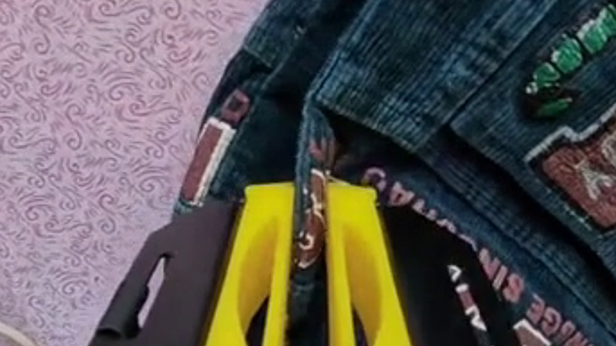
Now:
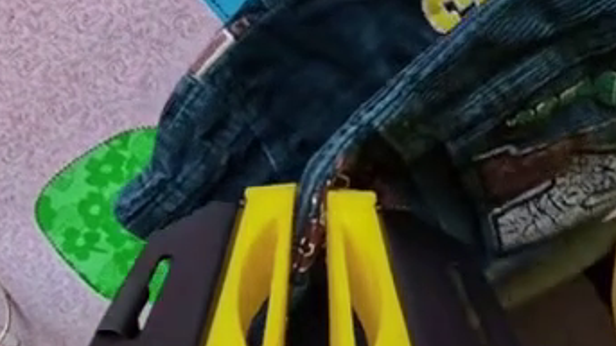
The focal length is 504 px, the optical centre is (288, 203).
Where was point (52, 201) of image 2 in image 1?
hidden
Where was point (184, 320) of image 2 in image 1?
on the gripper
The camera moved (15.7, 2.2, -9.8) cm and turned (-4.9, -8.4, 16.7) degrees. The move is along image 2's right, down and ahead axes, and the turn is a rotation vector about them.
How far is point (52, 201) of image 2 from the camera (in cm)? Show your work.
Same point in image 1: hidden, so can't triangulate
Depth ~ 31.0 cm
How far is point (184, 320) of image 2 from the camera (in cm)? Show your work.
Same point in image 1: it moves with the camera, so can't triangulate
Depth ~ 8.6 cm
